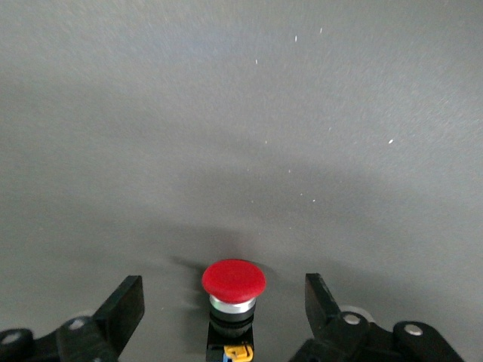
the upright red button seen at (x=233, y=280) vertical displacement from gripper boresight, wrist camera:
Up: 0.3 cm
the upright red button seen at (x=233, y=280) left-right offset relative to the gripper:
Right: 0.4 cm
